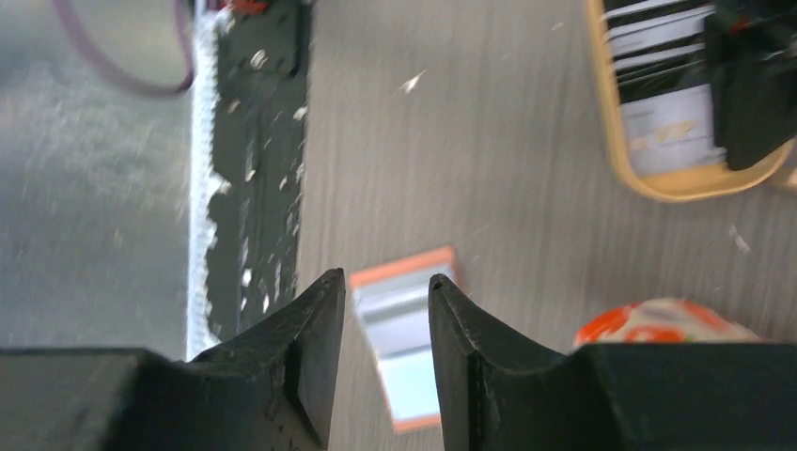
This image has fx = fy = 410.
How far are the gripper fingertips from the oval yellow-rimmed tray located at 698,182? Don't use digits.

Two hundred ninety-three millimetres

